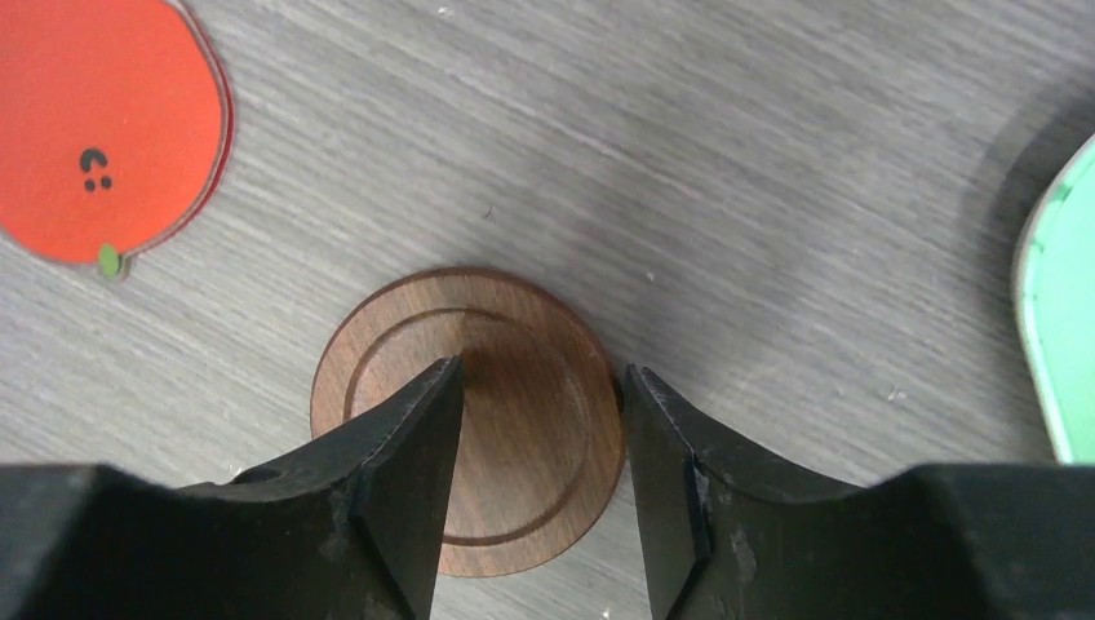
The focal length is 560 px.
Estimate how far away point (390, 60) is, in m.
0.147
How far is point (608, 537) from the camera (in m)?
0.163
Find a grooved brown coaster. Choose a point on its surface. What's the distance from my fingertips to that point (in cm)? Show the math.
Where the fingertips would meet: pixel (539, 375), depth ≈ 14.9 cm
Grooved brown coaster: pixel (541, 435), depth ≈ 15.3 cm
Ahead = object depth - fingertip depth = 15.3 - 14.9 = 0.4 cm
Right of the fingertips ≈ 0.1 cm
Down from the fingertips ≈ 1.7 cm
Total distance = √(ahead² + right² + down²) = √(0.4² + 0.1² + 1.7²) = 1.7 cm
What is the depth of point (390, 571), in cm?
8.2
